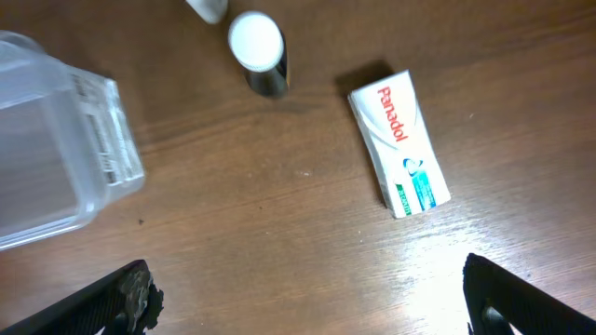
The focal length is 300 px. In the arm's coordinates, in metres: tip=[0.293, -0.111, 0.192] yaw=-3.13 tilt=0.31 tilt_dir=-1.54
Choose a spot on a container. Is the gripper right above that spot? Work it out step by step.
Container: pixel (71, 167)
Spot straight below the gripper: (297, 177)
Offset right in the image ~ -0.150 m
Offset up in the image ~ 0.021 m
Image right, in the arm's axes = (cos(yaw), sin(yaw)) = (cos(-3.13), sin(-3.13)) = (-1.000, -0.012)
Image up, in the arm's axes = (-sin(yaw), cos(yaw)) = (0.012, -1.000)
Move = offset right * image right + offset up * image up = -0.150 * (-1.000, -0.012) + 0.021 * (0.012, -1.000) = (0.150, -0.019) m
New position = tip + move = (0.293, -0.111) + (0.150, -0.019) = (0.443, -0.130) m
Length of the move = sqrt(0.150**2 + (-0.019)**2) = 0.151 m
Lined up (within 0.02 m)? 0.151 >= 0.02, so no
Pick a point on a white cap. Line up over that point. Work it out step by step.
White cap: pixel (255, 40)
Spot straight below the gripper: (297, 177)
Offset right in the image ~ -0.024 m
Offset up in the image ~ 0.097 m
Image right, in the arm's axes = (cos(yaw), sin(yaw)) = (cos(-3.13), sin(-3.13)) = (-1.000, -0.012)
Image up, in the arm's axes = (-sin(yaw), cos(yaw)) = (0.012, -1.000)
Move = offset right * image right + offset up * image up = -0.024 * (-1.000, -0.012) + 0.097 * (0.012, -1.000) = (0.025, -0.097) m
New position = tip + move = (0.293, -0.111) + (0.025, -0.097) = (0.318, -0.208) m
Length of the move = sqrt(0.025**2 + (-0.097)**2) = 0.100 m
Lined up before the move (within 0.02 m)? 0.100 >= 0.02, so no
